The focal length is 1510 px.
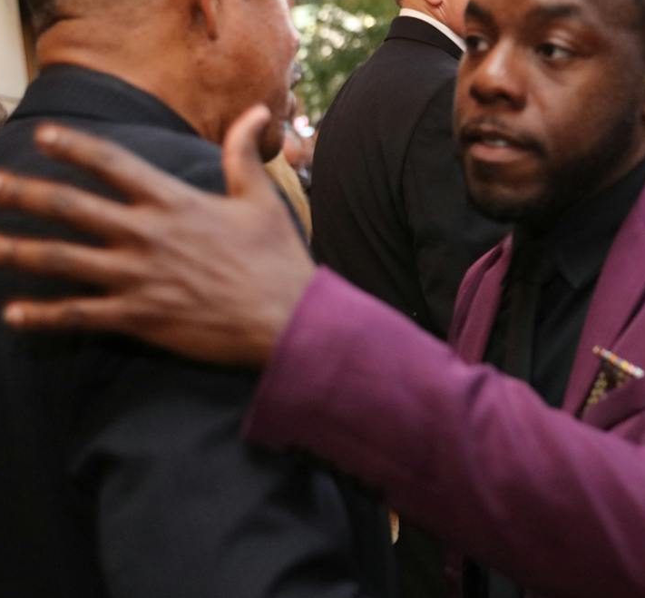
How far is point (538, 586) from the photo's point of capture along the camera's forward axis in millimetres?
1524

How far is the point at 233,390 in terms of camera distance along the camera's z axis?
1462 mm

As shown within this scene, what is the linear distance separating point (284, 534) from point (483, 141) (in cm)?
73

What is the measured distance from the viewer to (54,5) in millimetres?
1787

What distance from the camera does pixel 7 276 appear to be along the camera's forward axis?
1.60 meters

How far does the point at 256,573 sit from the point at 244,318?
9.4 inches

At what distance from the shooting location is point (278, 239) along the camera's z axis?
1.44 m

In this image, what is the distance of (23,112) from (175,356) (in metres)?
0.45

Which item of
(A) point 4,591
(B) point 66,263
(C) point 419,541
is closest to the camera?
(B) point 66,263

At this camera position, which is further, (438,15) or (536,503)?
(438,15)

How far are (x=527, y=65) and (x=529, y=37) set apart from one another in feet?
0.12

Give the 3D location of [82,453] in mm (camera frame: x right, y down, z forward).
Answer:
(-240, 154, 1510)

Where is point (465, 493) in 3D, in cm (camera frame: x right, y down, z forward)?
(14, 19, 146)

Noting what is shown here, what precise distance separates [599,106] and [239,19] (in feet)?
1.57

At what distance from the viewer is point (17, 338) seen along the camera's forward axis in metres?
1.57

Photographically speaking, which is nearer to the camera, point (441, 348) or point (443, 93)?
point (441, 348)

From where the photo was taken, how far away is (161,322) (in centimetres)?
138

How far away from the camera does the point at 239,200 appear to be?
1.42 m

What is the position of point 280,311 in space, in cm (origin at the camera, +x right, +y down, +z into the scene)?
(-4, 1, 142)

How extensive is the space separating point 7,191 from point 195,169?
0.73 ft

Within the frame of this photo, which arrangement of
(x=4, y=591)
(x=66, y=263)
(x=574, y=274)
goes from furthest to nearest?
(x=574, y=274) > (x=4, y=591) > (x=66, y=263)

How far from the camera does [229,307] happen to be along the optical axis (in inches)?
55.0

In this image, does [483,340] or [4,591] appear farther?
[483,340]
